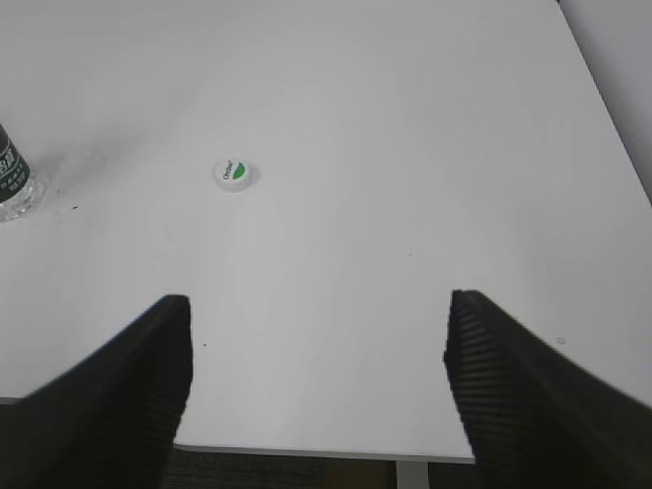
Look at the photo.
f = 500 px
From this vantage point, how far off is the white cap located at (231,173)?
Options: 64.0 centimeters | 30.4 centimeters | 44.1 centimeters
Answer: 44.1 centimeters
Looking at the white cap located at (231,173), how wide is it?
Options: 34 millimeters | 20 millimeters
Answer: 34 millimeters
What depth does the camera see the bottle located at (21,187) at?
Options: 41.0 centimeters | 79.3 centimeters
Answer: 41.0 centimeters
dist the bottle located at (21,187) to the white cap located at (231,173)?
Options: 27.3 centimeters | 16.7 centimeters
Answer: 16.7 centimeters
